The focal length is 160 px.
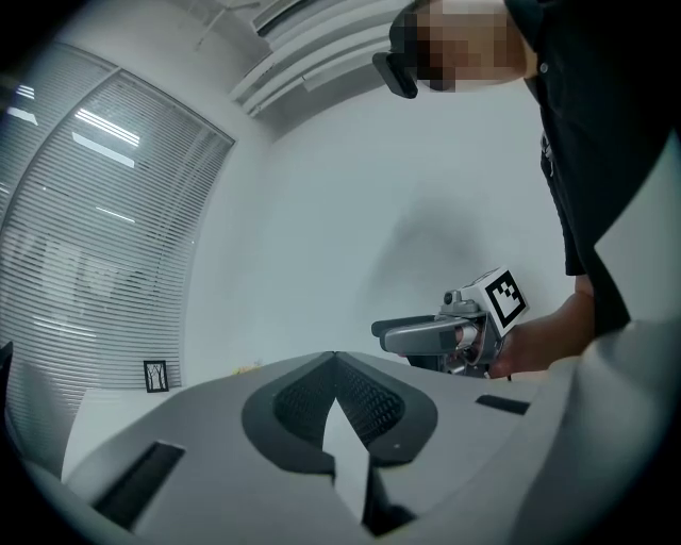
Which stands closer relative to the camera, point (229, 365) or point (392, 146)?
point (392, 146)

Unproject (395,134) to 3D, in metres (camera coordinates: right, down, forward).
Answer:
(0.256, -0.645, 0.590)

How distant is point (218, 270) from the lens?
0.85m

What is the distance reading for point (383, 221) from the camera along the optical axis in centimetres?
53.6

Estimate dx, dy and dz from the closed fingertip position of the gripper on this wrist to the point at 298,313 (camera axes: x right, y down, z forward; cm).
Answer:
(-18.1, 11.6, 53.2)

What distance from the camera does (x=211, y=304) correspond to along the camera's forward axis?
31.05 inches

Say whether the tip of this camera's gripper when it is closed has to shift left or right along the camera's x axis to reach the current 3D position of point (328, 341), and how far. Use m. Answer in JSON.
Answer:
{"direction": "left", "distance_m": 0.051}

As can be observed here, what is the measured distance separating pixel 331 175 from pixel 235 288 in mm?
897

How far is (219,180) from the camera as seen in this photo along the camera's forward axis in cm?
84.3

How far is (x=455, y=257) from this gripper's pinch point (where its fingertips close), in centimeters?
44.4

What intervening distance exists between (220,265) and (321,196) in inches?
29.26

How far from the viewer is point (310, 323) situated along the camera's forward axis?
60.2cm

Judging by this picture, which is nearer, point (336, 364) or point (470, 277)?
point (336, 364)

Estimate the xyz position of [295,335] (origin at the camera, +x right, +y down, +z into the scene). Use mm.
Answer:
(-186, 261, 624)

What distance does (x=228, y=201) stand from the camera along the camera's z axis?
0.91 meters

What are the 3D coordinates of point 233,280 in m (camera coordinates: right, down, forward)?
(-0.694, 0.050, 0.932)

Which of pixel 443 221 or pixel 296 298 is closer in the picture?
pixel 443 221

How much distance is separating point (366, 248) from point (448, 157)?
47.5 centimetres

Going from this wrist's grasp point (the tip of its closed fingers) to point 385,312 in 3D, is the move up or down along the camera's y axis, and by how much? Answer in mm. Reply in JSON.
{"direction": "down", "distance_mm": 67}

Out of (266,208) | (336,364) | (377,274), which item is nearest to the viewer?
(336,364)

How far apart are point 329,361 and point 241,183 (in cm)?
135.5

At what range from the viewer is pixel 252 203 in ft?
3.53

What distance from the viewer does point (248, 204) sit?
1046 millimetres

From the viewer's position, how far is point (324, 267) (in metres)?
0.63

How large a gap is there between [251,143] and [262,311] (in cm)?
136.7

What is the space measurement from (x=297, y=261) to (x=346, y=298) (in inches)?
11.93

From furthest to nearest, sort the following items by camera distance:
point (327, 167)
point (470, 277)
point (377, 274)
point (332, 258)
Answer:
point (327, 167), point (332, 258), point (377, 274), point (470, 277)
